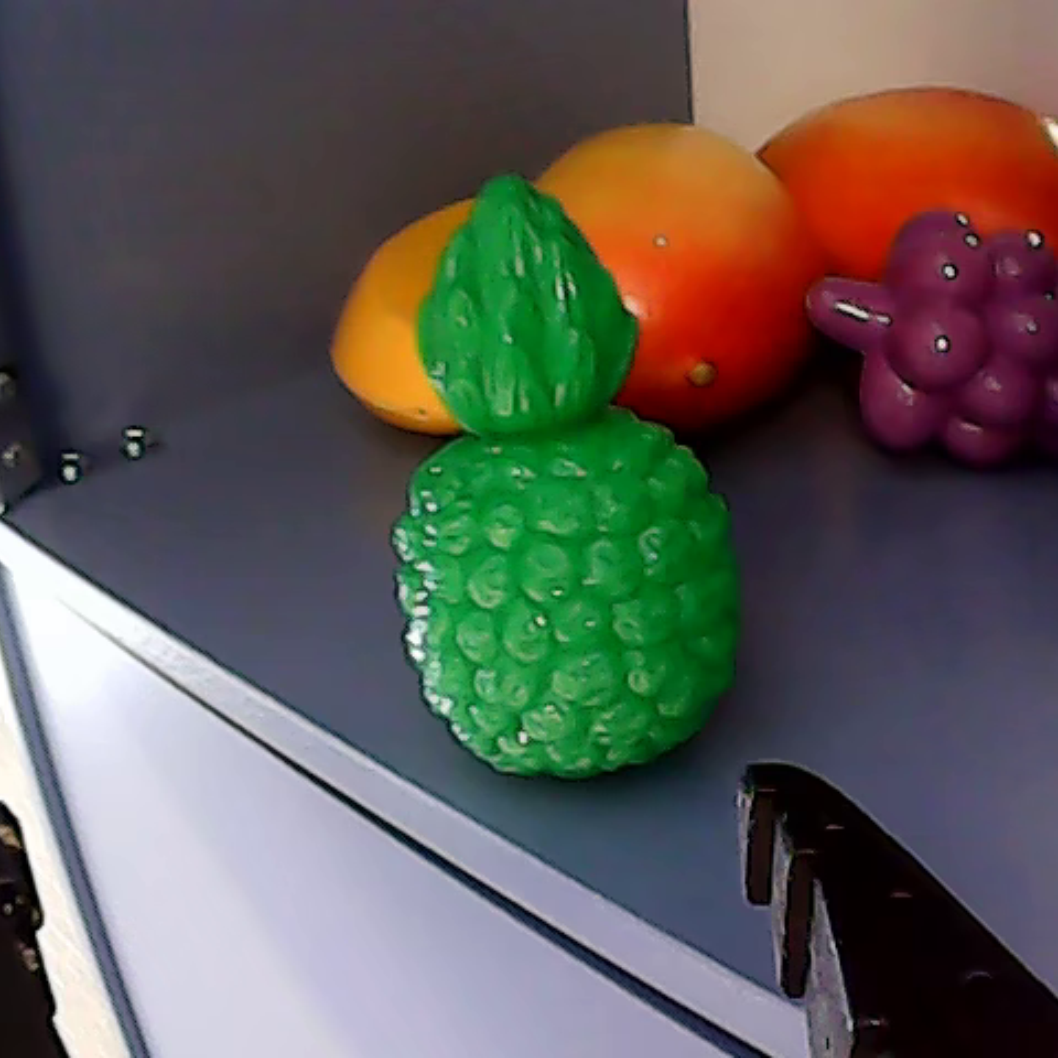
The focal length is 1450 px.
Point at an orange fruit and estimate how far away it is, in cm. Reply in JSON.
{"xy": [704, 243], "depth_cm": 26.3}
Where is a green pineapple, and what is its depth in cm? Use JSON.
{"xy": [563, 538], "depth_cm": 16.6}
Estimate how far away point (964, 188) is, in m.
0.297
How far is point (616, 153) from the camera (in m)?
0.288
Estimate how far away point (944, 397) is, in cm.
25.5
